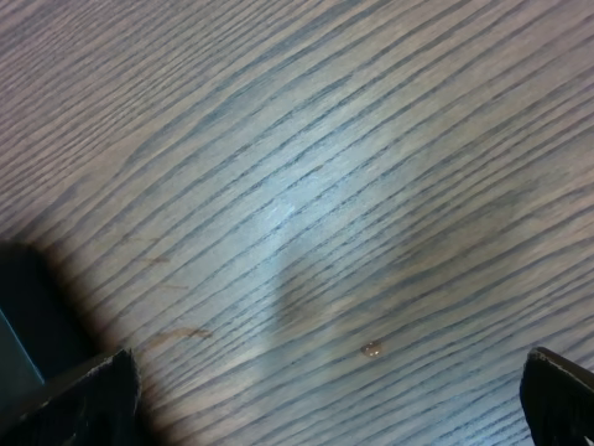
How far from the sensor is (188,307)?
203 mm

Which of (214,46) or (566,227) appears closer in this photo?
(566,227)

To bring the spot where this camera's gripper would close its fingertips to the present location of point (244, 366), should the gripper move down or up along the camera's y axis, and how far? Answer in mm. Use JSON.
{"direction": "down", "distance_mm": 36}

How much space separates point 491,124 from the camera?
175 mm

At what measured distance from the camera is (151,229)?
206mm

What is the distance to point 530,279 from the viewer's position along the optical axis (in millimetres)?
173

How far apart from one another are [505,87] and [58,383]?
0.191 meters

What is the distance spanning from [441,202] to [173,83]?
0.141 metres

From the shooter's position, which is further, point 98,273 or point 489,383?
point 98,273

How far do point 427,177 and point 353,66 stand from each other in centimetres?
6.2

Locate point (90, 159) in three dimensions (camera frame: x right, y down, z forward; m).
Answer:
(-0.104, -0.032, 0.211)

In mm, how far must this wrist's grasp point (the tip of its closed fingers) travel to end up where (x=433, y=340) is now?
106

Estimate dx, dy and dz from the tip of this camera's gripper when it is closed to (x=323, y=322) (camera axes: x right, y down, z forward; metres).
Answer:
(0.006, 0.013, 0.097)

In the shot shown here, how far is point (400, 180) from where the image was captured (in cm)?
18.3

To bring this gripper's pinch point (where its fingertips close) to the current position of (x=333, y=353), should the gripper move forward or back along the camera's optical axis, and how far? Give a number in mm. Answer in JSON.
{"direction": "forward", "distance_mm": 96}

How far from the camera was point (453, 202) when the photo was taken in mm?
179

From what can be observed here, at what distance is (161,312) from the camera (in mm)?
206

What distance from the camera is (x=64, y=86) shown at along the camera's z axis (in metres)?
0.212

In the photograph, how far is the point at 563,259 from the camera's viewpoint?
17.1cm

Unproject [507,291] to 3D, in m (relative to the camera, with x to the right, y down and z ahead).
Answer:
(0.096, 0.031, 0.175)

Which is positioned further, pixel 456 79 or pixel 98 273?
pixel 98 273

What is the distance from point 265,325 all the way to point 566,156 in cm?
15.9

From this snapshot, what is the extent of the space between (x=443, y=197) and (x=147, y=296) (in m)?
0.152

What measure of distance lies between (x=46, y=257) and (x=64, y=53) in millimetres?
104

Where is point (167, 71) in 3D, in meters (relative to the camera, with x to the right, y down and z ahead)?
(-0.063, -0.075, 0.202)
